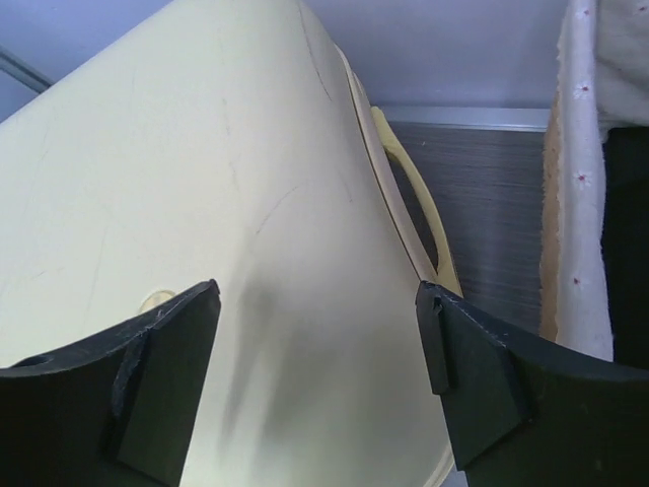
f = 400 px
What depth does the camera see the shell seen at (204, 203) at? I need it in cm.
Roughly 19.8 centimetres from the viewpoint.
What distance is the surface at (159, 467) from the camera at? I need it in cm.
Around 9.8 centimetres.
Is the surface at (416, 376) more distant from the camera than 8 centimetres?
yes
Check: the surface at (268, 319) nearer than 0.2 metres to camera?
yes
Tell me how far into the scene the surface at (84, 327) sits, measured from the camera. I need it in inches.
It's 8.2 inches away.
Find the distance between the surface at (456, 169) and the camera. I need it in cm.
Its depth is about 39.6 centimetres.
